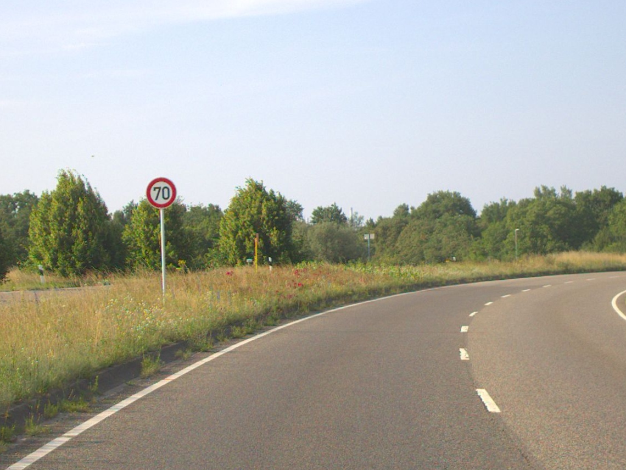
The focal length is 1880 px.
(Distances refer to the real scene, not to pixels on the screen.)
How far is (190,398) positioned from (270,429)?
342cm

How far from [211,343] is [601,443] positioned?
1363cm

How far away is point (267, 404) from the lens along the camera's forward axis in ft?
62.9

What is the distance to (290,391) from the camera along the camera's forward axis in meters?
20.9

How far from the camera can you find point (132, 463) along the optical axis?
1372 cm

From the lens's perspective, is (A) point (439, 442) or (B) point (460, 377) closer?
(A) point (439, 442)

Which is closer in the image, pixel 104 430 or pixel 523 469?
pixel 523 469

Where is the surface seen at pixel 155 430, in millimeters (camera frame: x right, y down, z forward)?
(-1361, 1676, 16241)

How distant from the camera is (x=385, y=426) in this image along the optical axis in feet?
55.3

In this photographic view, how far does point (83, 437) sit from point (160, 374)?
23.0 ft

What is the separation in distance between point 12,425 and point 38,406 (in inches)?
65.3

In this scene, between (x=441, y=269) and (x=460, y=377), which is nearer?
(x=460, y=377)

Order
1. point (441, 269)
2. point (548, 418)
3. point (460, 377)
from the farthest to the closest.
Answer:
point (441, 269)
point (460, 377)
point (548, 418)

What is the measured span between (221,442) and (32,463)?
2202 mm

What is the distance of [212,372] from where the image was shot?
23.7 m

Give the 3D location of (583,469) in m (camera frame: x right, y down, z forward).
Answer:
(1.96, 1.69, 13.63)

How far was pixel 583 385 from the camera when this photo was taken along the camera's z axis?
72.9 feet

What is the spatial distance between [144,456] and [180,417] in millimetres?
3300

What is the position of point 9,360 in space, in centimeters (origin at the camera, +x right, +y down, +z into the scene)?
(-306, 126, 1889)

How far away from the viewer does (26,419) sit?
15923 mm

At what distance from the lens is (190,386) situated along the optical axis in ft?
70.7

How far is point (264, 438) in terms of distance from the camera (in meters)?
15.8

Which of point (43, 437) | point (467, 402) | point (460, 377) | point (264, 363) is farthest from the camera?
point (264, 363)
